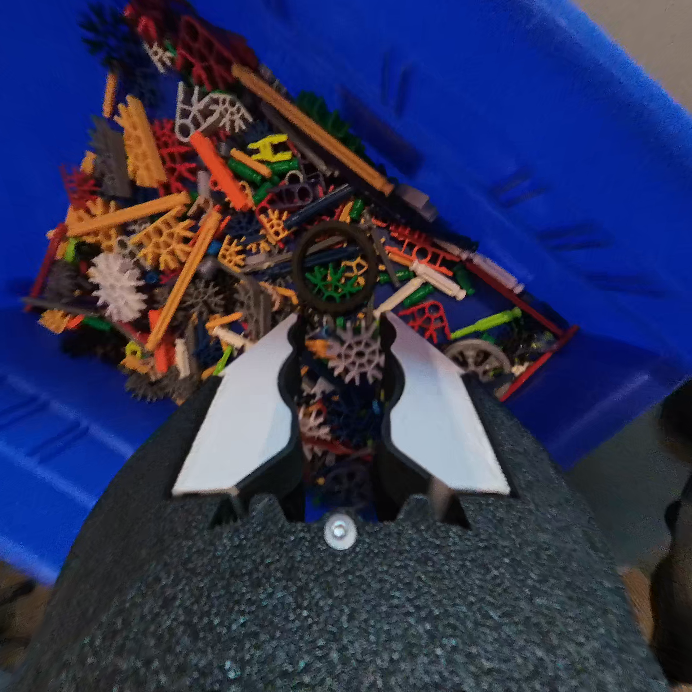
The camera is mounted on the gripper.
Any idea how far the white snowflake connector located at [357, 353] is from the blue bin located at [524, 142]?
11.4 cm.
Distance from the spot at pixel [39, 96] to the spot at pixel [253, 250]?
10.5 cm.
The blue bin located at [524, 142] — depth?
7.2 cm.
What distance separates the white snowflake connector located at [357, 353] from the camera?
16.5 cm.
Where along the depth axis is the spot at pixel [659, 544], counting from the camera?
19.4 cm.
What's the camera's distance to the spot at pixel [253, 250]?
16.0 cm.
From this vantage point, how far off is the spot at pixel [39, 96]?
12.6 cm.
